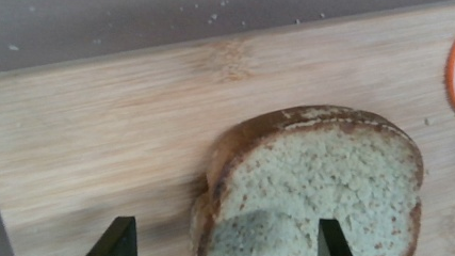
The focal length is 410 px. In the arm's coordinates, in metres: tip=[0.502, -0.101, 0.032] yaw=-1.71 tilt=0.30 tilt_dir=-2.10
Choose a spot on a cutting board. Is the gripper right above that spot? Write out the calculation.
Cutting board: pixel (87, 142)
Where the gripper would land: (227, 228)
Gap right in the picture ≈ -0.052 m
Gap up in the picture ≈ 0.037 m
Picture right, in the arm's axes = (cos(yaw), sin(yaw)) = (cos(-1.71), sin(-1.71)) = (-0.139, -0.990)
Picture up, in the arm's axes = (-sin(yaw), cos(yaw)) = (0.990, -0.139)
Move = gap right × picture right + gap up × picture up = -0.052 × (-0.139, -0.990) + 0.037 × (0.990, -0.139) = (0.044, 0.046) m
Target = tip + move = (0.502, -0.101) + (0.044, 0.046) = (0.546, -0.055) m
Length of the move = √(0.044² + 0.046²) = 0.064 m
Lined up (within 0.02 m)? 0.064 ≥ 0.02, so no
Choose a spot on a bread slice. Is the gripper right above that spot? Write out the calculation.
Bread slice: pixel (289, 169)
Where the gripper would land: (227, 228)
Gap right in the picture ≈ 0.027 m
Gap up in the picture ≈ 0.023 m
Picture right, in the arm's axes = (cos(yaw), sin(yaw)) = (cos(-1.71), sin(-1.71)) = (-0.139, -0.990)
Picture up, in the arm's axes = (-sin(yaw), cos(yaw)) = (0.990, -0.139)
Move = gap right × picture right + gap up × picture up = 0.027 × (-0.139, -0.990) + 0.023 × (0.990, -0.139) = (0.019, -0.030) m
Target = tip + move = (0.502, -0.101) + (0.019, -0.030) = (0.521, -0.131) m
Length of the move = √(0.019² + (-0.030)²) = 0.036 m
Lined up (within 0.02 m)? 0.036 ≥ 0.02, so no
